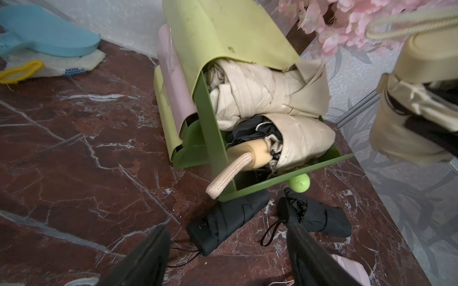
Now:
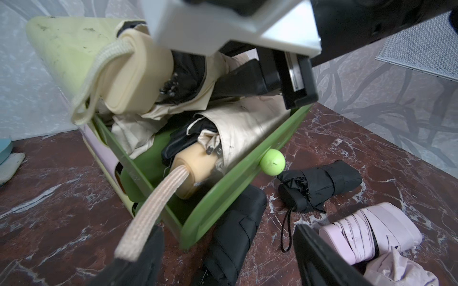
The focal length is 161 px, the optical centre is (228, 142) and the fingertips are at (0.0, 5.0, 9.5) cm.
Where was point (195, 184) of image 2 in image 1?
[251, 168]
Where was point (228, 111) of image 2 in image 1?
[291, 130]
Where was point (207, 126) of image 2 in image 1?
[274, 132]
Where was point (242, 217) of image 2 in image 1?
[246, 202]
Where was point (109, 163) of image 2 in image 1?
[182, 110]
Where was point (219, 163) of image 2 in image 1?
[273, 163]
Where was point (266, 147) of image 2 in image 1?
[306, 171]
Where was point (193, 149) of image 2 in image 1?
[260, 144]
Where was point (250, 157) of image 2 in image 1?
[294, 173]
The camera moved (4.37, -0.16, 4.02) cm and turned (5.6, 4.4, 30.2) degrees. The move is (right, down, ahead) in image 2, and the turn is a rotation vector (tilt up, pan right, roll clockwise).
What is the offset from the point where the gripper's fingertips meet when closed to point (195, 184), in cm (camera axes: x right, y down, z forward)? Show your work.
Match in image 1: (251, 168)
Lens distortion: small
Corrected for the turn = (251, 168) rotated by (-5.6, -4.4, -30.2) degrees = (253, 171)
Disparity in x = 253 - 195 = 58 px
Pixels from centre = 253 - 228 = 25 px
Depth = (focal length · move right - pixels from centre · move ahead) / disparity = (161 · 4.37 - 25 · 4.02) / 58 = (703.57 - 100.5) / 58 = 603.07 / 58 = 10.4 cm
Right of the camera ≈ -2.1 cm
Down from the camera ≈ 2.5 cm
Offset = (right, down, depth) - fingertips = (-2.1, 2.5, 10.4) - (0.0, 5.0, 9.5) = (-2.1, -2.5, 0.9) cm
Between the fingers? no
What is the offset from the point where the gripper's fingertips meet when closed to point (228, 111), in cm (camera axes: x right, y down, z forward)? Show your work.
Match in image 1: (291, 130)
Lens distortion: small
Corrected for the turn = (291, 130) rotated by (-5.6, -4.4, -30.2) degrees = (267, 119)
Disparity in x = 267 - 228 = 39 px
Pixels from centre = 267 - 228 = 39 px
Depth = (focal length · move right - pixels from centre · move ahead) / disparity = (161 · 4.37 - 39 · 4.02) / 39 = (703.57 - 156.78) / 39 = 546.79 / 39 = 14.0 cm
Right of the camera ≈ 0.1 cm
Down from the camera ≈ -2.5 cm
Offset = (right, down, depth) - fingertips = (0.1, -2.5, 14.0) - (0.0, 5.0, 9.5) = (0.1, -7.5, 4.5) cm
Between the fingers? no
